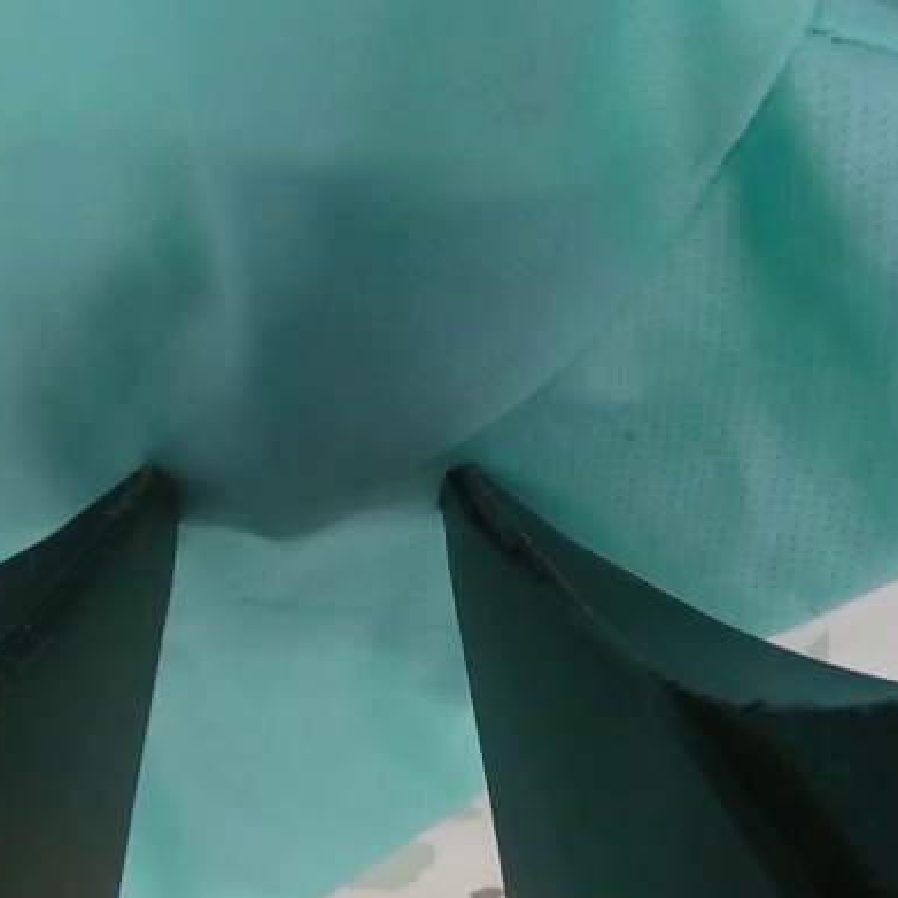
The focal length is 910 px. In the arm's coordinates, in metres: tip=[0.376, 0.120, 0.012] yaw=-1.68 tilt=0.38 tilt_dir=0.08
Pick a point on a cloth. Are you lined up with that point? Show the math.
Cloth: at (302, 161)
Where the gripper would land: (308, 490)
Gap right in the image: about 0.000 m
Gap up in the image: about 0.056 m
Image right, in the arm's axes = (cos(yaw), sin(yaw)) = (cos(-1.68), sin(-1.68)) = (-0.109, -0.994)
Image up, in the arm's axes = (-sin(yaw), cos(yaw)) = (0.994, -0.109)
Move = gap right * image right + gap up * image up = 0.000 * (-0.109, -0.994) + 0.056 * (0.994, -0.109) = (0.056, -0.006) m
New position = tip + move = (0.376, 0.120) + (0.056, -0.006) = (0.432, 0.114) m
Distance to move = sqrt(0.056^2 + (-0.006)^2) = 0.056 m
Lined up (within 0.02 m)? 0.056 >= 0.02, so no
